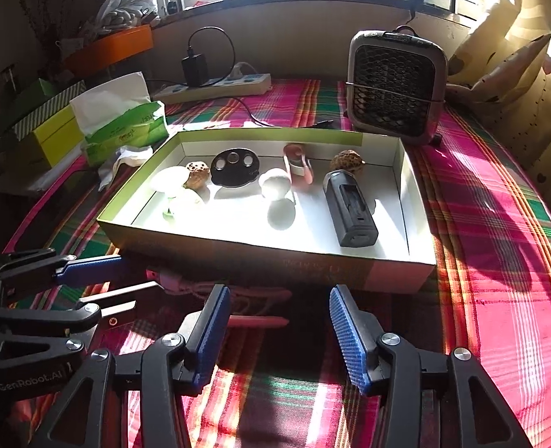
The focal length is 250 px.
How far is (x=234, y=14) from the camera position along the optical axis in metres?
0.456

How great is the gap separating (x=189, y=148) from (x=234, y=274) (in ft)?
0.594

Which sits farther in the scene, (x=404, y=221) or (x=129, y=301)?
(x=404, y=221)

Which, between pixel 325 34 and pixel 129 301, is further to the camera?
pixel 325 34

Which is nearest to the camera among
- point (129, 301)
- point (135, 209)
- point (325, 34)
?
point (129, 301)

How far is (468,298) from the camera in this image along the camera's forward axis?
0.134 meters

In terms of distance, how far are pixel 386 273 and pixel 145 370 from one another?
0.411 ft

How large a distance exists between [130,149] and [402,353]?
0.356 metres

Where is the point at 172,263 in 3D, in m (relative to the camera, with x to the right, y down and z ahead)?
(-0.076, 0.029, 0.176)

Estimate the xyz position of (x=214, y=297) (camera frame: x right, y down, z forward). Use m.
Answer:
(-0.027, 0.032, 0.105)

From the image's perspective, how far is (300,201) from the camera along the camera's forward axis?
211 mm

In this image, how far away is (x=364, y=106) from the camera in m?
0.264

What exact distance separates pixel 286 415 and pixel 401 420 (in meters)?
0.086

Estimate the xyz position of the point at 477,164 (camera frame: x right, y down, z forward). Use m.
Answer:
(0.260, -0.078, 0.244)

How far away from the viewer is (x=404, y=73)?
21.1cm

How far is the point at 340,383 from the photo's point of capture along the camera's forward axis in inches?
4.50

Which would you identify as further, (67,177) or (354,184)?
(67,177)

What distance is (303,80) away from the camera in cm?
48.8

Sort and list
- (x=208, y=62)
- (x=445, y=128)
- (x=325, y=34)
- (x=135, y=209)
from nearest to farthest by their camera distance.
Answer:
(x=135, y=209) → (x=445, y=128) → (x=325, y=34) → (x=208, y=62)

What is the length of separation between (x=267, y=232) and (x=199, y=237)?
2.40 inches

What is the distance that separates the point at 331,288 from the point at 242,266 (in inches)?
2.26

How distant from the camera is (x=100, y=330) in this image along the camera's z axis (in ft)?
0.295

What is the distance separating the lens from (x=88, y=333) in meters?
0.082
